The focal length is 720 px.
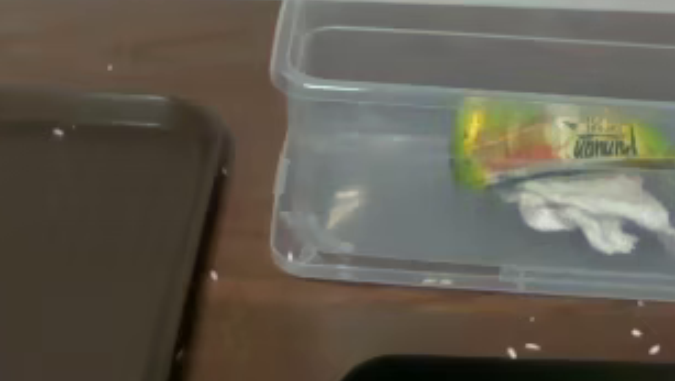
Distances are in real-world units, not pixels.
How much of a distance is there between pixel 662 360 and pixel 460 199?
122 millimetres

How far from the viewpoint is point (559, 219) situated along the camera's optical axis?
0.344 metres

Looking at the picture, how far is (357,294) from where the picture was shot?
0.339 meters

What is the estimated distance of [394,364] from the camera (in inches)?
10.03

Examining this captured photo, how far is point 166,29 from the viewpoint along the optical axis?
54.7 centimetres

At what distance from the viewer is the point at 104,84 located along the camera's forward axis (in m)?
0.474

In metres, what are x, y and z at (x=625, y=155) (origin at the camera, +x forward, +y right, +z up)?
(0.370, 0.148, 0.019)

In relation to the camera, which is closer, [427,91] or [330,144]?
[427,91]

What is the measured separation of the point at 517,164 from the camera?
13.86 inches

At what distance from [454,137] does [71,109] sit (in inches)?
9.28

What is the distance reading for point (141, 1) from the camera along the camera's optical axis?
0.587m

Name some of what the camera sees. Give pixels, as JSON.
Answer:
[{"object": "clear plastic container", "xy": [346, 49]}]

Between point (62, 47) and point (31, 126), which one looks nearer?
point (31, 126)

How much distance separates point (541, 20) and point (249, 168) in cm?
18.3

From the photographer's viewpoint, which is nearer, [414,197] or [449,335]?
[449,335]

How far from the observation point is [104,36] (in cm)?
53.1

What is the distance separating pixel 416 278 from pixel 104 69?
0.278 m

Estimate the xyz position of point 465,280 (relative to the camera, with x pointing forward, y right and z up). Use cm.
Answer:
(34.5, 6.0, -4.2)
